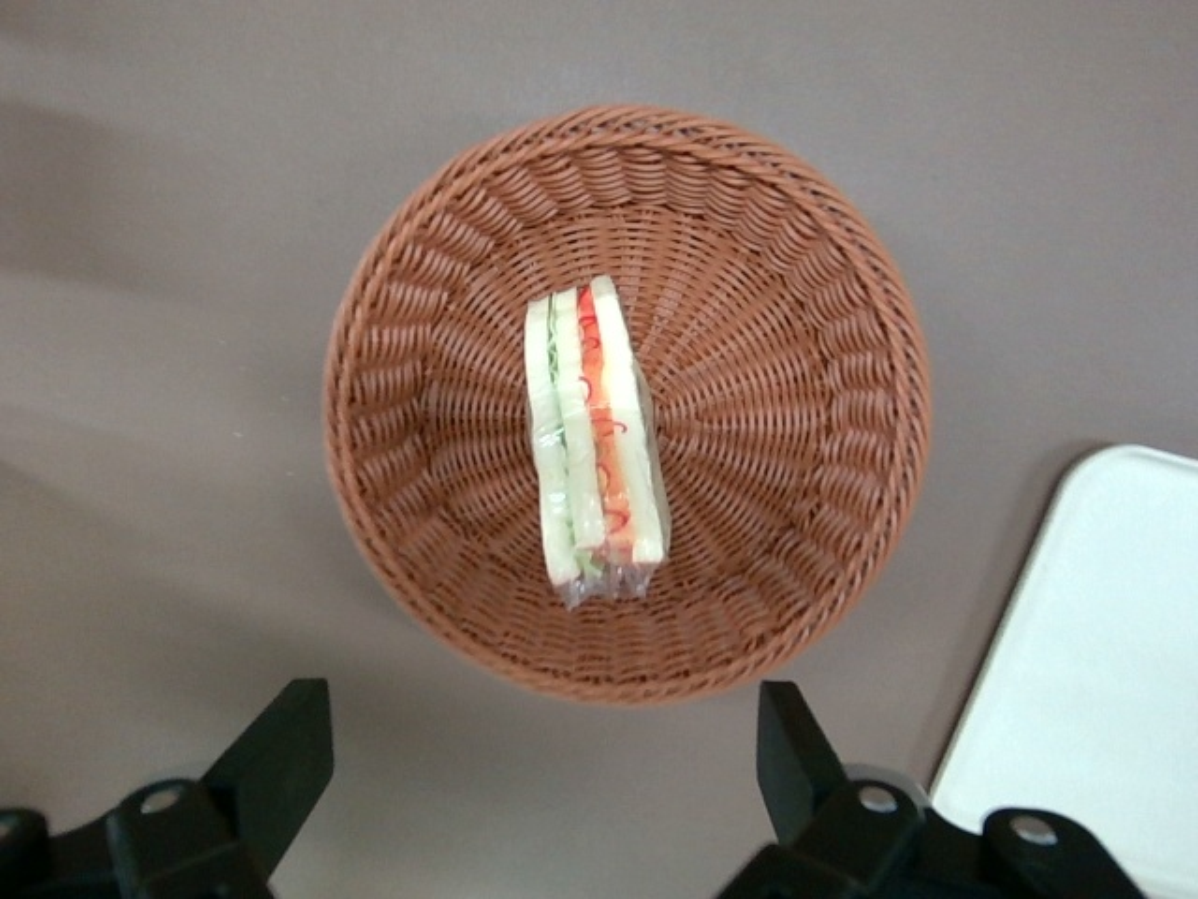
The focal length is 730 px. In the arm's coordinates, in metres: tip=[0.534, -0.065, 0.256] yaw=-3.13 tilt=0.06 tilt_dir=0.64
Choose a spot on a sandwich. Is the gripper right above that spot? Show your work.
Sandwich: pixel (596, 442)
Going straight down, the gripper lands at: (587, 525)
Error right in the image ≈ 0.002 m
Error up in the image ≈ 0.030 m
Image right, in the arm's axes = (cos(yaw), sin(yaw)) = (cos(-3.13), sin(-3.13)) = (-1.000, -0.012)
Image up, in the arm's axes = (-sin(yaw), cos(yaw)) = (0.012, -1.000)
Move = error right * image right + error up * image up = 0.002 * (-1.000, -0.012) + 0.030 * (0.012, -1.000) = (-0.002, -0.030) m
Goal = tip + move = (0.534, -0.065) + (-0.002, -0.030) = (0.532, -0.095) m
Length of the move = sqrt((-0.002)^2 + (-0.030)^2) = 0.030 m
Lined up (within 0.02 m)? 0.030 >= 0.02, so no
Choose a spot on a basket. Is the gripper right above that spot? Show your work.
Basket: pixel (788, 263)
Going straight down, the gripper lands at: (587, 525)
Error right in the image ≈ 0.096 m
Error up in the image ≈ 0.107 m
Image right, in the arm's axes = (cos(yaw), sin(yaw)) = (cos(-3.13), sin(-3.13)) = (-1.000, -0.012)
Image up, in the arm's axes = (-sin(yaw), cos(yaw)) = (0.012, -1.000)
Move = error right * image right + error up * image up = 0.096 * (-1.000, -0.012) + 0.107 * (0.012, -1.000) = (-0.095, -0.108) m
Goal = tip + move = (0.534, -0.065) + (-0.095, -0.108) = (0.439, -0.173) m
Length of the move = sqrt((-0.095)^2 + (-0.108)^2) = 0.144 m
Lined up (within 0.02 m)? 0.144 >= 0.02, so no
